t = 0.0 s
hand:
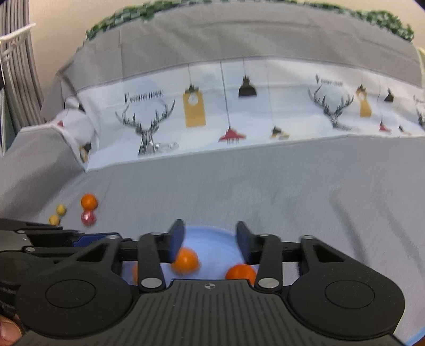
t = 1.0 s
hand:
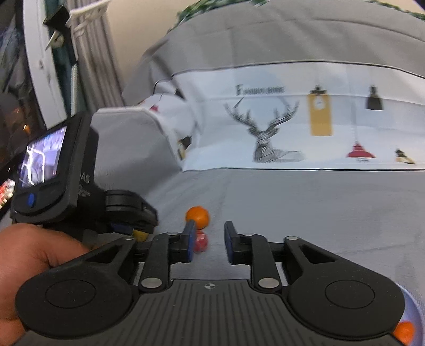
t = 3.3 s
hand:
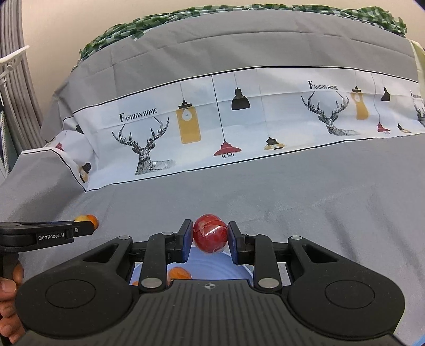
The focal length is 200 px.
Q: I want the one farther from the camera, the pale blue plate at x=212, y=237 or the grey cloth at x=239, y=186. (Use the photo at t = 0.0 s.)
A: The grey cloth.
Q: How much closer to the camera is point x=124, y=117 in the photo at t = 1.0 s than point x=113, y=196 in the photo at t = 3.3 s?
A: 110 mm.
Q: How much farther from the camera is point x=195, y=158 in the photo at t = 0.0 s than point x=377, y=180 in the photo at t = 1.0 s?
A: 197 mm.
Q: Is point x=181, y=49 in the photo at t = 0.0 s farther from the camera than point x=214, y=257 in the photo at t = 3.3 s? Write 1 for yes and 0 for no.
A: 1
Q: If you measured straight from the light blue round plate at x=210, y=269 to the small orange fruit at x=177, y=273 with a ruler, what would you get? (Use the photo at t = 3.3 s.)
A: Around 57 mm.
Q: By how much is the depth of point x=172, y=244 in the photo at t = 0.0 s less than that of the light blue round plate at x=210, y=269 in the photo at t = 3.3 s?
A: 174 mm.
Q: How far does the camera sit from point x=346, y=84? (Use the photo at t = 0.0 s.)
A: Around 525 mm.
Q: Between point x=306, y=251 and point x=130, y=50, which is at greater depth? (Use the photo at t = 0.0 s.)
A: Point x=130, y=50.
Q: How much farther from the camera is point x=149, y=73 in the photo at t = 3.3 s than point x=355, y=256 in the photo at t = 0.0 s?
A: 333 mm.
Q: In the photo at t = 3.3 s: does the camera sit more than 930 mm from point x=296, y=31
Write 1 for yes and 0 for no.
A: 0
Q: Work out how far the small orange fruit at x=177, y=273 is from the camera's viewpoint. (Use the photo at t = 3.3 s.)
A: Around 238 mm.
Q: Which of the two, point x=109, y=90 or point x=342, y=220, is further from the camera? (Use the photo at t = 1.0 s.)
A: Point x=109, y=90.
